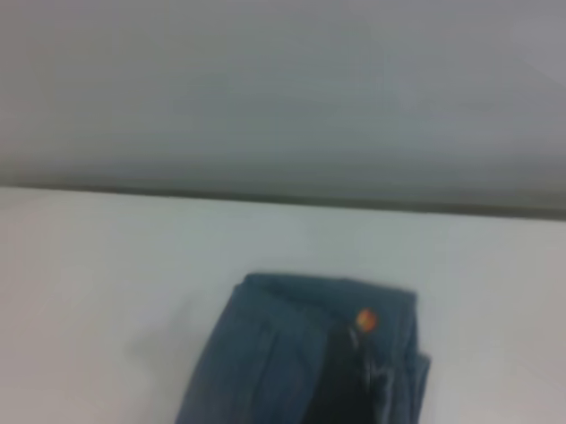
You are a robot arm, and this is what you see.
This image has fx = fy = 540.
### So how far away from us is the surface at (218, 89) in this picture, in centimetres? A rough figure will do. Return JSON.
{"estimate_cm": 69}

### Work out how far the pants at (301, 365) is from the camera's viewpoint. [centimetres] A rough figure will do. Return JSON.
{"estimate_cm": 65}

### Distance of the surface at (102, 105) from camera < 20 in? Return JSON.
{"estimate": false}

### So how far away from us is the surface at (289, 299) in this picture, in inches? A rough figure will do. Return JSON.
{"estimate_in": 28}

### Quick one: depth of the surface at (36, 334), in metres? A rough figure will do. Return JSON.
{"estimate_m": 0.81}

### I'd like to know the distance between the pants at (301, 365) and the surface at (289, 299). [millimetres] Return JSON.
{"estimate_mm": 89}

